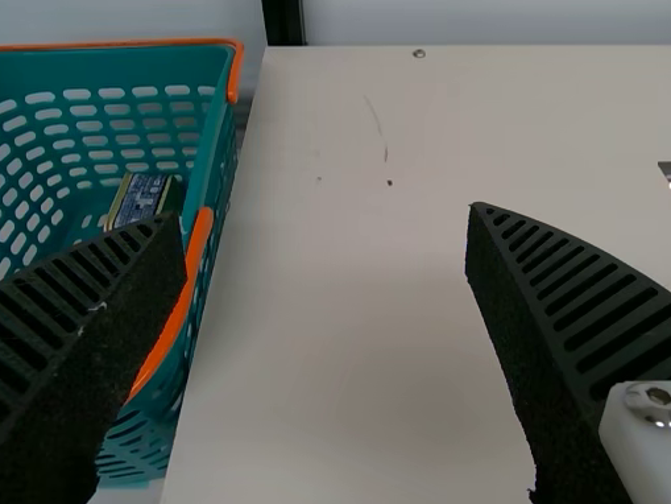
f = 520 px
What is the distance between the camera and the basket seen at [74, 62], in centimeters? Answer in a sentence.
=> From the lens, the basket seen at [74, 62] is about 48.2cm away.
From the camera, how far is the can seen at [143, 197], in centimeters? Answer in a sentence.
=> The estimated depth of the can seen at [143, 197] from the camera is 52.6cm.
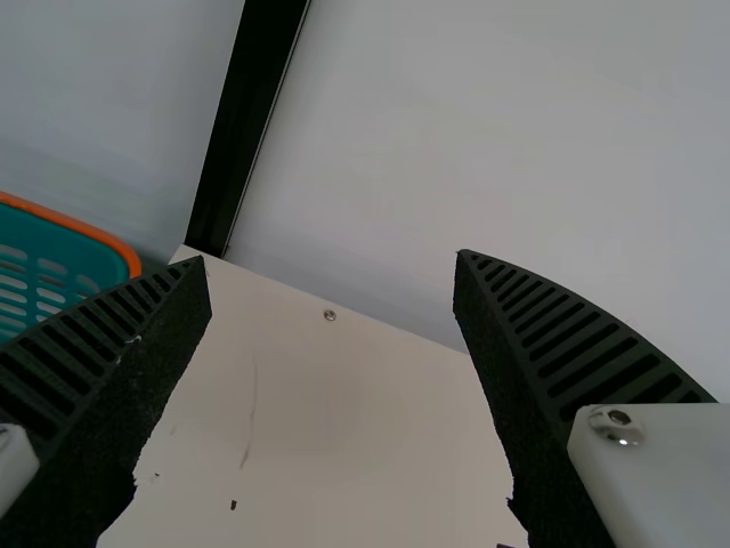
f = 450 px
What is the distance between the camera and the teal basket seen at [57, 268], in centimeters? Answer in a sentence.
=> From the lens, the teal basket seen at [57, 268] is about 39.9cm away.
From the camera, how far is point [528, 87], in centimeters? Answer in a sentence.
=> The estimated depth of point [528, 87] from the camera is 39.2cm.
